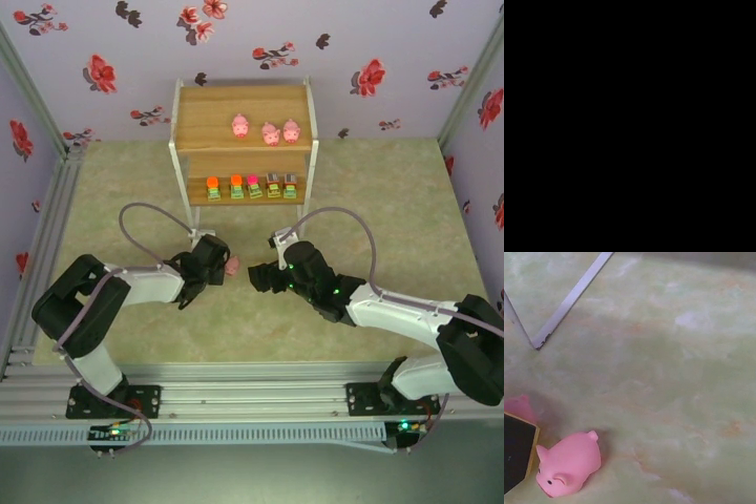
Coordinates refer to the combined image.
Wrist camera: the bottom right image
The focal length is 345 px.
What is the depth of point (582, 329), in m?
0.304
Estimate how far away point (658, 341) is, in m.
0.278
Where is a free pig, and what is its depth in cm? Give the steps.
Location: (567, 464)
Edges: (539, 470), (601, 458)
Span in the image = √((601 - 539)² + (470 - 458)²) = 63 px
Physical span ≈ 4.0 cm
Distance from the camera = focal length · physical span / span in the image = 345 · 4.0 / 63 = 21.9 cm
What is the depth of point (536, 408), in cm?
27.2
